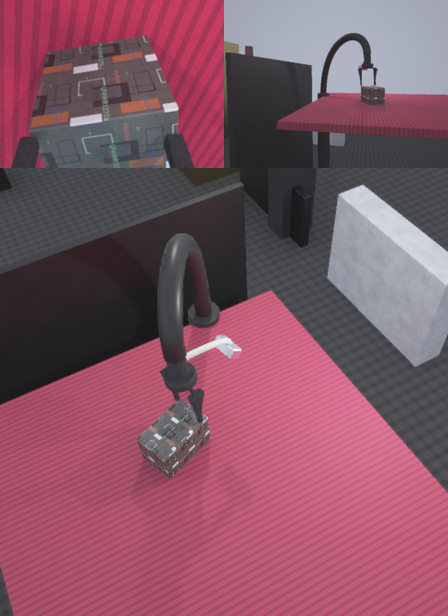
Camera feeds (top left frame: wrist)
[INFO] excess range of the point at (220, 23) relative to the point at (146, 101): 6.3 cm
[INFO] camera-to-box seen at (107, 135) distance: 15.3 cm
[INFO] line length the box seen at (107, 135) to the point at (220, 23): 13.8 cm
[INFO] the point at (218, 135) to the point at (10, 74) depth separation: 7.5 cm
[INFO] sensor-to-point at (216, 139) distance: 30.8 cm
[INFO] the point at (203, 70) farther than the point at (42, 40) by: 3.4 cm
